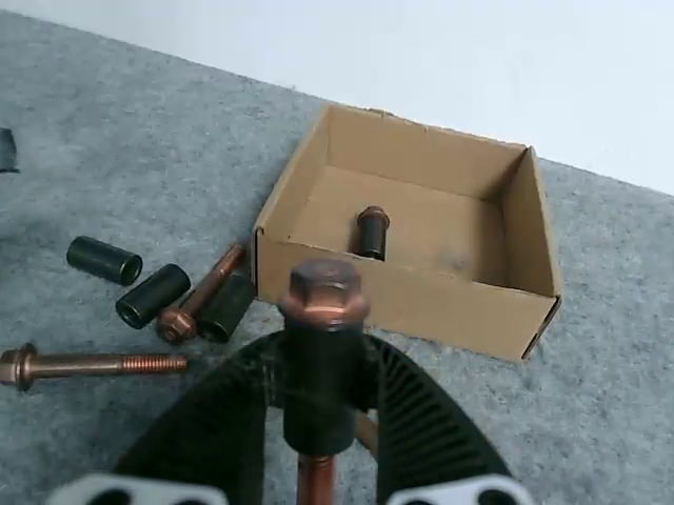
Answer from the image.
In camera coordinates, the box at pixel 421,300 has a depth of 9 in.
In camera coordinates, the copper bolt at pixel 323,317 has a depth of 4 in.
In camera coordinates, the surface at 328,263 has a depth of 4 in.
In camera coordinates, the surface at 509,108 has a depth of 17 in.
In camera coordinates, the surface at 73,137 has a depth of 14 in.
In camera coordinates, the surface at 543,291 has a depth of 9 in.
